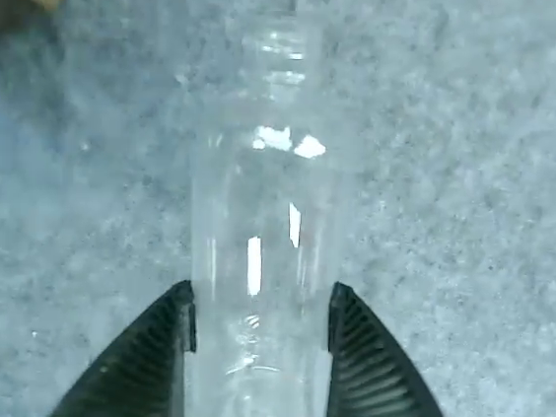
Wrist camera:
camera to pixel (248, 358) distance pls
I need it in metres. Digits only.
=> 0.158
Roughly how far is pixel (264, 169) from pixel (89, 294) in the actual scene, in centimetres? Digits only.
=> 7.8
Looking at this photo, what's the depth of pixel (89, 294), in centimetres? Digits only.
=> 15.8
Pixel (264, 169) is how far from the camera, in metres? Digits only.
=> 0.146
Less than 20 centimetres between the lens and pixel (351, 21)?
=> yes
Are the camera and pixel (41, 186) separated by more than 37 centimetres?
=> no
